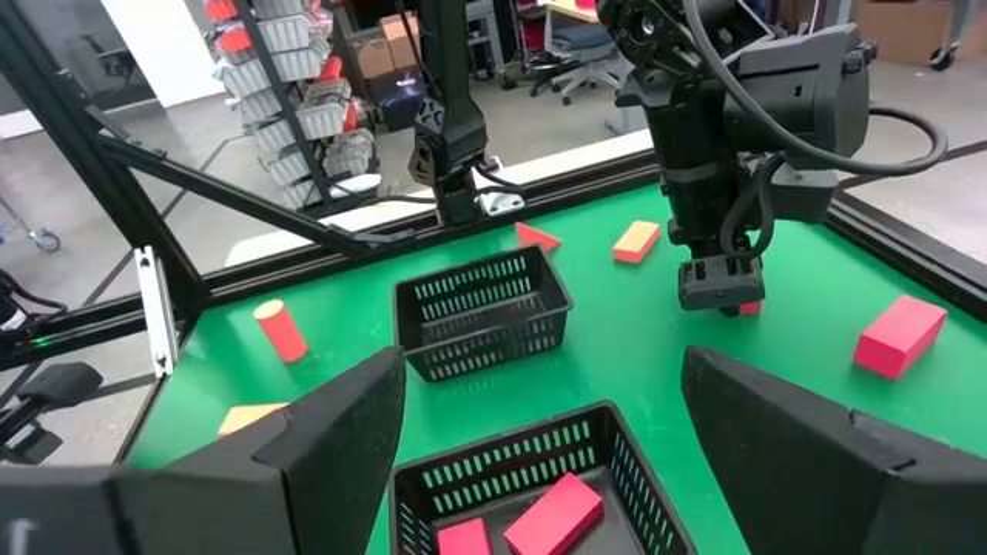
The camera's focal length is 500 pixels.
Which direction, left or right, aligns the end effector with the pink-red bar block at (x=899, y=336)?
Right
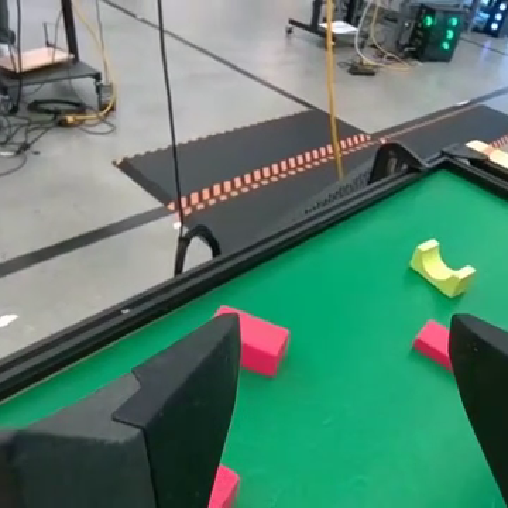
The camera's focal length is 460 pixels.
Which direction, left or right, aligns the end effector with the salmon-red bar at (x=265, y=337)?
Left
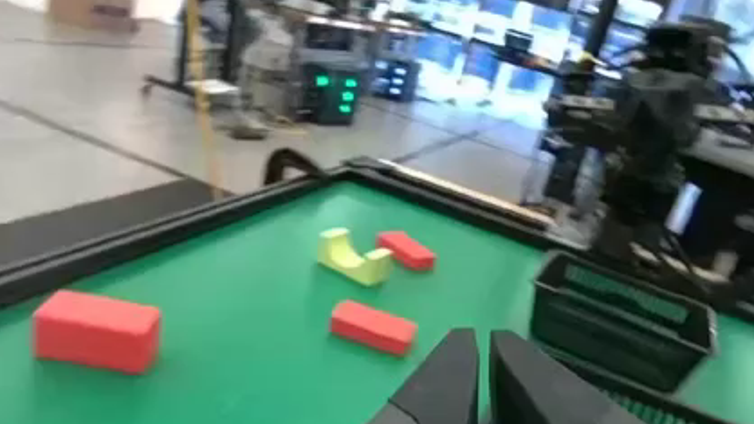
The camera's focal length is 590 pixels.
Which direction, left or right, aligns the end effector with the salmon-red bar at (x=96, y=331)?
Left
